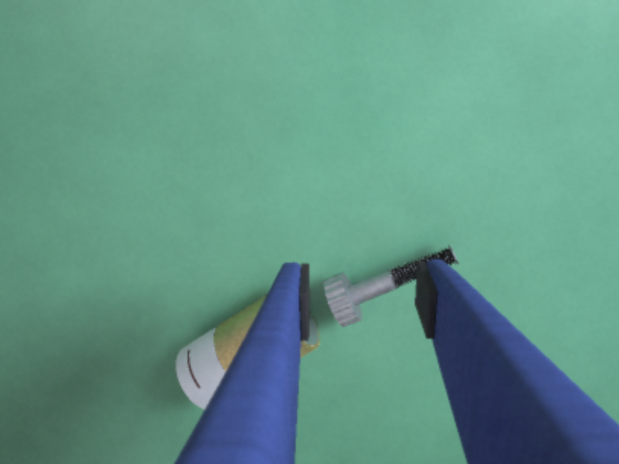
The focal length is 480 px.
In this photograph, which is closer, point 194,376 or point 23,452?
point 194,376

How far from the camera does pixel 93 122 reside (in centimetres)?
21.5

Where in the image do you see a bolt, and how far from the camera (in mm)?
(372, 287), 219 mm

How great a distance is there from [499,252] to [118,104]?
0.185 m

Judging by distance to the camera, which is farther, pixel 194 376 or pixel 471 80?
pixel 194 376

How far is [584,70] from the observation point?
19.5 cm

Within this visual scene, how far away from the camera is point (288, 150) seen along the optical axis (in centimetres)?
21.4

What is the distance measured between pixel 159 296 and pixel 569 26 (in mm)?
221

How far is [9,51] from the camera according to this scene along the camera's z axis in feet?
0.675

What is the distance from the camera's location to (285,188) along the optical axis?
0.725 feet

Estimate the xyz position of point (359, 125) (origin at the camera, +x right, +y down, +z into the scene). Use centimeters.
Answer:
(2.2, -4.6, 20.8)

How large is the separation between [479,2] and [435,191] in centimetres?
8.0

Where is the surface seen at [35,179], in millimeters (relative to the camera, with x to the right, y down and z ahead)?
(-126, -24, 226)

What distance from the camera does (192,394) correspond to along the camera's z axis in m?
0.226

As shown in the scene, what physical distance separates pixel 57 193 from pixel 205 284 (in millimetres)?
80

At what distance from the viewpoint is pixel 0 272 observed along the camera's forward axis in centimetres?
24.6

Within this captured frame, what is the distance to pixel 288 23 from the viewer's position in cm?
19.5
